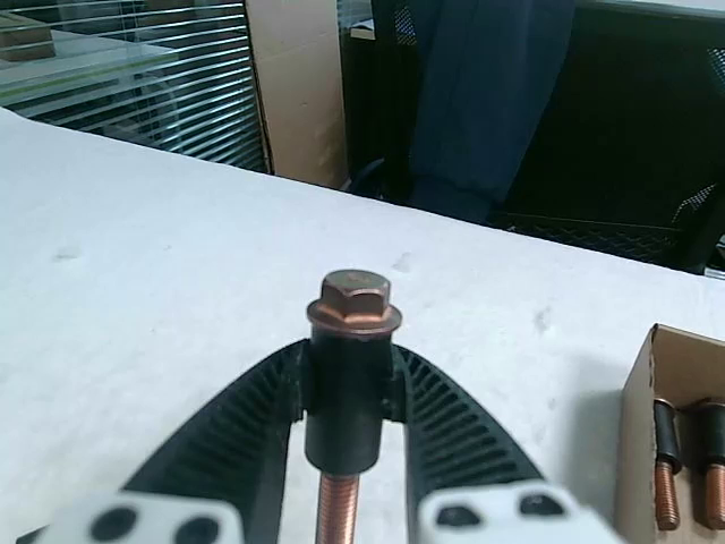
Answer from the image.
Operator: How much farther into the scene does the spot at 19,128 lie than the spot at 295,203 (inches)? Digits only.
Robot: 4.7
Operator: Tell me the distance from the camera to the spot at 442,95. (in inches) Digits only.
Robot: 22.0
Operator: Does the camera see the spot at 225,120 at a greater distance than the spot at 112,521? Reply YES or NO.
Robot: YES
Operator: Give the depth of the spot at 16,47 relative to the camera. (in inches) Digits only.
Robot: 37.5
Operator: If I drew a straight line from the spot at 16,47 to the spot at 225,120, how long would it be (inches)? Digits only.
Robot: 22.0
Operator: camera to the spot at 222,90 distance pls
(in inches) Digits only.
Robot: 55.4
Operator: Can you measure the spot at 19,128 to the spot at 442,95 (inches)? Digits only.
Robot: 20.5
